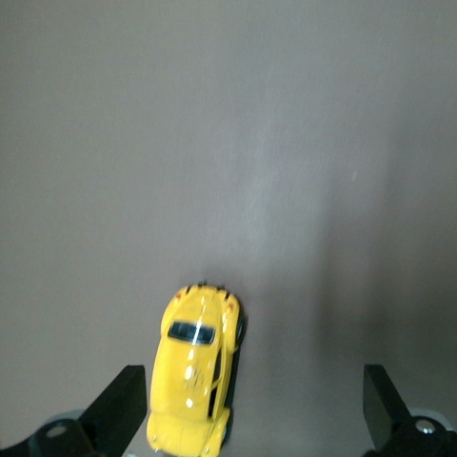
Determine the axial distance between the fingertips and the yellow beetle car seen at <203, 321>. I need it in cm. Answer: 4.5 centimeters.
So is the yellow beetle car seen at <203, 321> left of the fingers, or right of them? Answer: Left.
